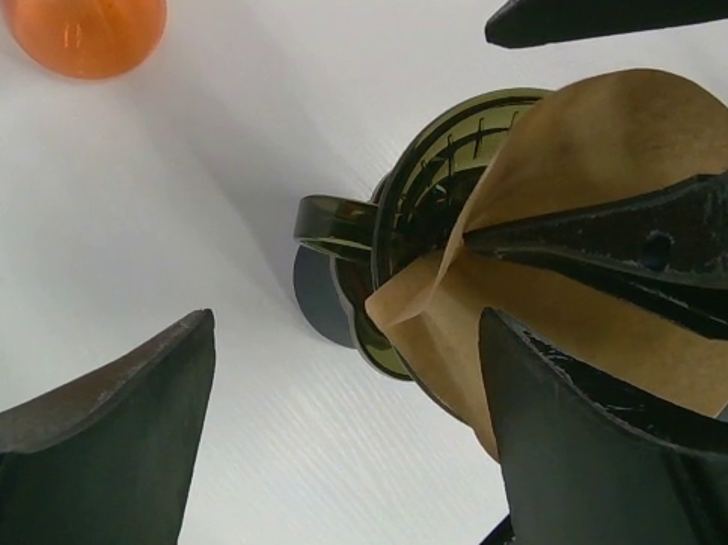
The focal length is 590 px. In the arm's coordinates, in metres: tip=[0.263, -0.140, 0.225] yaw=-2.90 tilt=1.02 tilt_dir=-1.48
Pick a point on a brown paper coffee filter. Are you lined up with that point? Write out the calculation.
Brown paper coffee filter: at (621, 134)
Going straight down, the gripper lands at: (272, 322)
Gap right in the image ≈ 0.076 m
Gap up in the image ≈ 0.049 m
Image right, in the arm's axes = (cos(yaw), sin(yaw)) = (cos(-2.90), sin(-2.90)) = (-0.971, -0.239)
Image up, in the arm's axes = (-sin(yaw), cos(yaw)) = (0.239, -0.971)
Move = gap right × image right + gap up × image up = 0.076 × (-0.971, -0.239) + 0.049 × (0.239, -0.971) = (-0.062, -0.066) m
Goal = tip + move = (0.263, -0.140) + (-0.062, -0.066) = (0.201, -0.206) m
Distance to move = √((-0.062)² + (-0.066)²) = 0.091 m
Lined up (within 0.02 m)? 0.091 ≥ 0.02, so no
